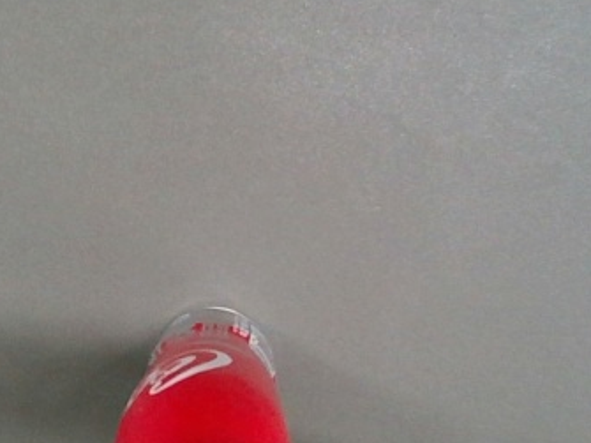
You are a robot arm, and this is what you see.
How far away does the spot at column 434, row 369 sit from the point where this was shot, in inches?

about 12 inches

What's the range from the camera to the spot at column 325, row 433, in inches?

about 12 inches

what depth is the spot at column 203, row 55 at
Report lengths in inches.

about 11 inches

